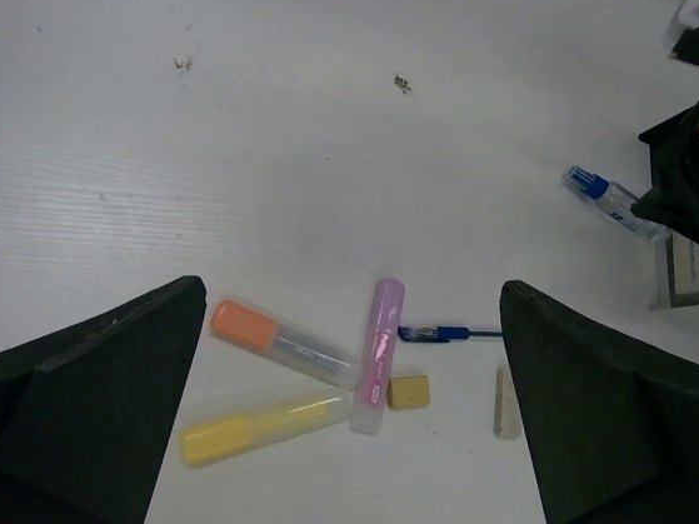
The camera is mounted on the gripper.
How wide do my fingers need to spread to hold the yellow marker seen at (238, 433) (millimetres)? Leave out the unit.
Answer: 24
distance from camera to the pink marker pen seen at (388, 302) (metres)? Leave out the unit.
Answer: 0.396
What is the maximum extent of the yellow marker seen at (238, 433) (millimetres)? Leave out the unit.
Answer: 118
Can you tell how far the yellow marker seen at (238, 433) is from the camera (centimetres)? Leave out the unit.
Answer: 32.6
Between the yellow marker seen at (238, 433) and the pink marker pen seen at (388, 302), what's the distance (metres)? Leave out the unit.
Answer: 0.148
